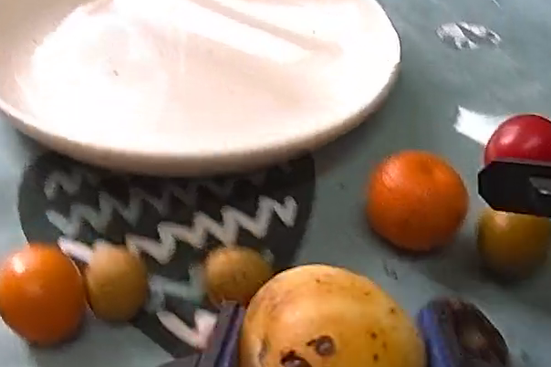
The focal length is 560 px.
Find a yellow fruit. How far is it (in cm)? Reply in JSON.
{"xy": [332, 361], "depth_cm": 9.6}
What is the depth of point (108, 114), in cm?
27.5
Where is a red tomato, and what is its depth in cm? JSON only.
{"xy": [525, 135], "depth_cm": 18.4}
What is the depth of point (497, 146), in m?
0.188
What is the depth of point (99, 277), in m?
0.195
